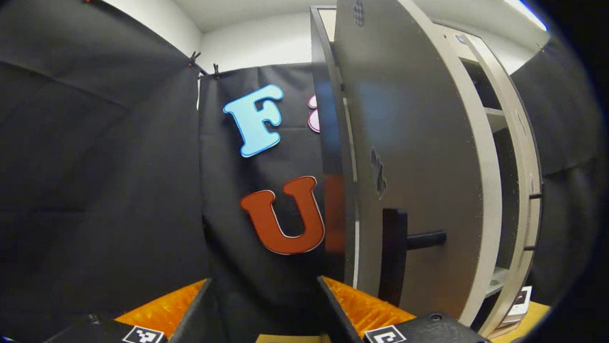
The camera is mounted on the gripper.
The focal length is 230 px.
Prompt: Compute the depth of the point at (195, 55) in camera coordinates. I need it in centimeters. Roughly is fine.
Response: 84

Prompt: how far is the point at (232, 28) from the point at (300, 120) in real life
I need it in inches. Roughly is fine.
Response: 48

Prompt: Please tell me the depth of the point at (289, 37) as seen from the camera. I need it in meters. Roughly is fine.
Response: 1.36

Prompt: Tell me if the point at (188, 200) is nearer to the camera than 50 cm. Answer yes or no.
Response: no

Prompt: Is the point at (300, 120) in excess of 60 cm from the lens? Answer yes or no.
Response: yes

